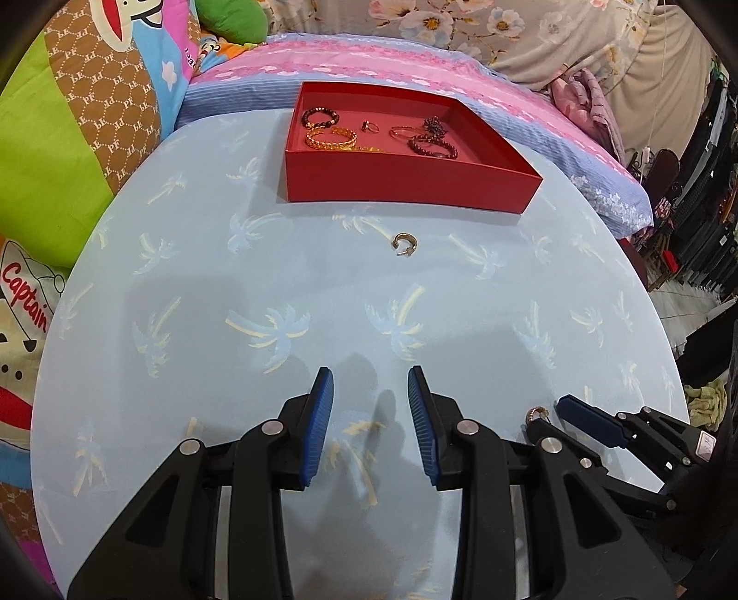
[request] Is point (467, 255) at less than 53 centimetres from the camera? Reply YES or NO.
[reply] YES
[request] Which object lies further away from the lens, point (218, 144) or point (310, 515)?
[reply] point (218, 144)
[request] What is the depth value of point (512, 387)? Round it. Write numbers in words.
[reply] sixteen centimetres
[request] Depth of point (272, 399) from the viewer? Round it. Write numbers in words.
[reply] fourteen centimetres
